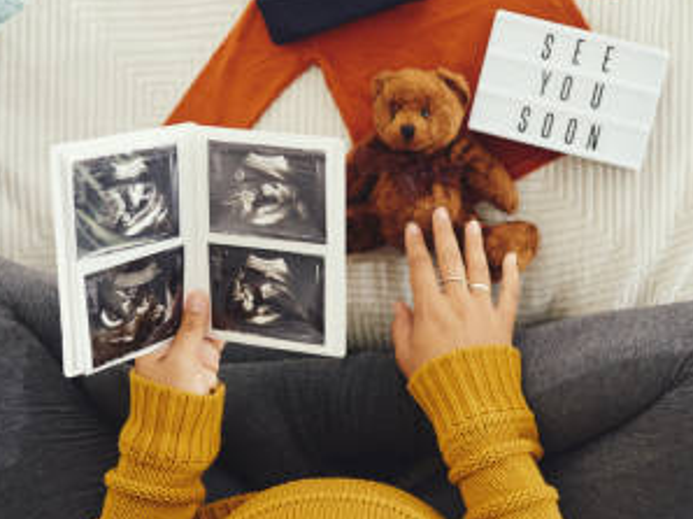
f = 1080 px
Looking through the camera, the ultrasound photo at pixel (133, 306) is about 95.2 cm away.
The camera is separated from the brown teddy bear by 107.5 cm.
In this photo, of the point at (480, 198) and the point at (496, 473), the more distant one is the point at (480, 198).
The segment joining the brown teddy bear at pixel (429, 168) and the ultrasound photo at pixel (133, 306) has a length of 31.9 cm.
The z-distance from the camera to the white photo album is 98.1 cm.
